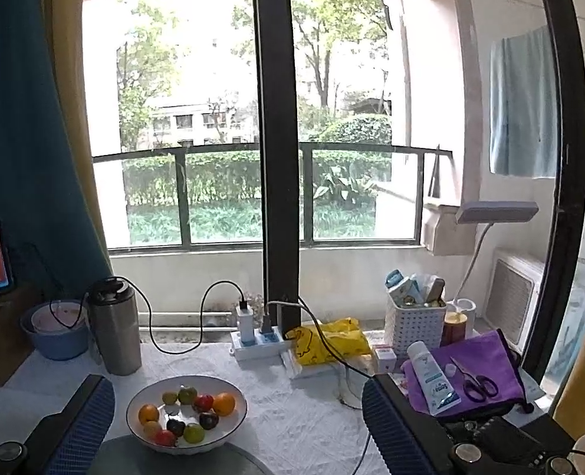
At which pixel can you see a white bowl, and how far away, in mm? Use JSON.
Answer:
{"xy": [184, 449], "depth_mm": 381}

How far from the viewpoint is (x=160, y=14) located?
1729 mm

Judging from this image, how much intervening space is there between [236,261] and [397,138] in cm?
132.2

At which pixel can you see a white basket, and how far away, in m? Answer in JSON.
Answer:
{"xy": [414, 322], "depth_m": 0.599}

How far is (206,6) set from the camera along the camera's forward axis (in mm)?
1753

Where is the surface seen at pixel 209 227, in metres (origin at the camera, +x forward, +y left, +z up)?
(2.218, 0.512, 0.068)

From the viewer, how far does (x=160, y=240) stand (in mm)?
2182

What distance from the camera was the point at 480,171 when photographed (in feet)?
7.03

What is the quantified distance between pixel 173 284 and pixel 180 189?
597 millimetres

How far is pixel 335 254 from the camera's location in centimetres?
226.1

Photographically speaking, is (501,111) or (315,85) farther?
(315,85)

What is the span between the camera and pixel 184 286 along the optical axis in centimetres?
217.1

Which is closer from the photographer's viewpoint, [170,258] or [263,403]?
[263,403]

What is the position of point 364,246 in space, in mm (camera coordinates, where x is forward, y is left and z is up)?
(2290, -462, -52)

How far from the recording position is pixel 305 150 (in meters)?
2.18

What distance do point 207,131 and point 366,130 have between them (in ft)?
3.27

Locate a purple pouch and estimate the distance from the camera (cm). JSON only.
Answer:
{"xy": [479, 363], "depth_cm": 53.8}

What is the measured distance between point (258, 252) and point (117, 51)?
1500 millimetres

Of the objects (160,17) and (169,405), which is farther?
(160,17)

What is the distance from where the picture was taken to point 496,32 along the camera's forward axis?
1733 mm
